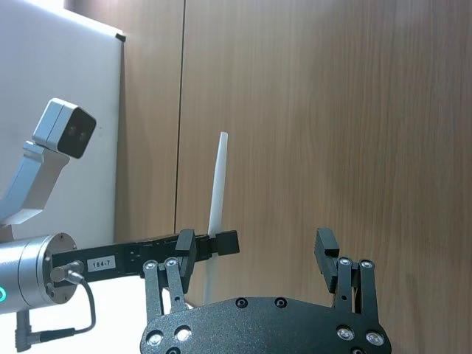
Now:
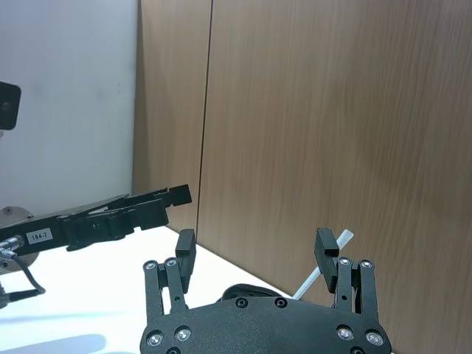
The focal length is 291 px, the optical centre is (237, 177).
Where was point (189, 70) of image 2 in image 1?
[164, 108]
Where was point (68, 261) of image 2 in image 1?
hidden
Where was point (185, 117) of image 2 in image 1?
[161, 156]
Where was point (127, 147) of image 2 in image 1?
[109, 190]
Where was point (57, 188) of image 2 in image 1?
[30, 235]
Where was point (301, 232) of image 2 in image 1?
[276, 276]
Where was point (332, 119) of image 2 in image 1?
[299, 145]
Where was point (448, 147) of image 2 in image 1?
[424, 167]
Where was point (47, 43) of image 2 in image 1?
[27, 90]
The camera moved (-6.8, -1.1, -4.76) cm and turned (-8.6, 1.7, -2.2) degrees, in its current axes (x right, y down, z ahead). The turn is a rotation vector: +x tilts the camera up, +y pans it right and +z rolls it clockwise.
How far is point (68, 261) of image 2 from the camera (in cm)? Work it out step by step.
Match in image 1: hidden, so can't triangulate
Depth ~ 56.6 cm
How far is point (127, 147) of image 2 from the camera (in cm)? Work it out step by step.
Match in image 1: (109, 190)
Lens distortion: small
Corrected for the turn = (109, 190) rotated by (8.6, -1.7, 2.2) degrees = (98, 141)
Parallax in x = 98 - 127 = -29 px
Pixels from centre = 98 - 237 = -139 px
Depth = (focal length * move right - pixels from centre * move ahead) / parallax = (291 * (-6.8) - (-139) * (-4.76)) / (-29) = (-1978.8 - 661.64) / (-29) = -2640.44 / (-29) = 91.0 cm
